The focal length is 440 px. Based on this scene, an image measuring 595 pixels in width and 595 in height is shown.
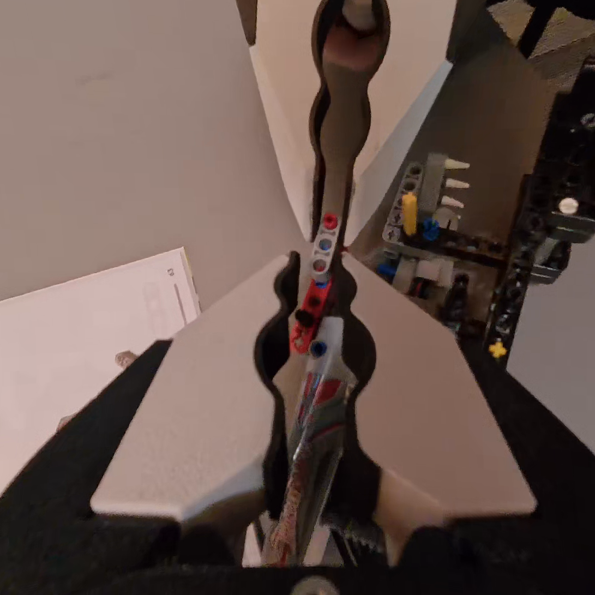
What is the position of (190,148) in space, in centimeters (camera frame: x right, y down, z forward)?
(-5.4, -7.6, 23.0)

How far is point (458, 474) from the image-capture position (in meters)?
0.067

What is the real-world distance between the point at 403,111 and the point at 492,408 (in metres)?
0.098

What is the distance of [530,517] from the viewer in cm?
6.1

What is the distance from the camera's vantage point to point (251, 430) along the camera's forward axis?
7.6 centimetres

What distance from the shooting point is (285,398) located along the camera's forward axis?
18.9 cm

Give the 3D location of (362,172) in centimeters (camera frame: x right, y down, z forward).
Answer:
(2.1, -4.0, 14.0)

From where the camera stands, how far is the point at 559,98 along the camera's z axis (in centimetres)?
14.2

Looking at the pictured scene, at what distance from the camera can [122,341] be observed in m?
0.200

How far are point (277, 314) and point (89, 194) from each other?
6.44 inches

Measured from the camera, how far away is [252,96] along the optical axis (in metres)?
0.239

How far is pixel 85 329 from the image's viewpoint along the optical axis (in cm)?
20.2

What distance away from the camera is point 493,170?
8.62 inches

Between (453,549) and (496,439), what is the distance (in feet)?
0.071

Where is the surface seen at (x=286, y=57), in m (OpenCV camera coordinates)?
(-0.003, -0.076, 0.141)
